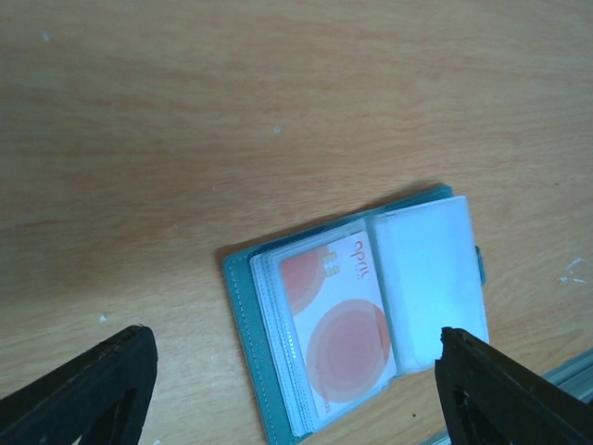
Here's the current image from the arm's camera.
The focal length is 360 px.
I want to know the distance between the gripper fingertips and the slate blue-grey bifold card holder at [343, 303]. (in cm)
9.5 centimeters
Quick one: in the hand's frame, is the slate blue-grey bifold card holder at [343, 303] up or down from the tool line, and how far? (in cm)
down by 4.8 centimeters
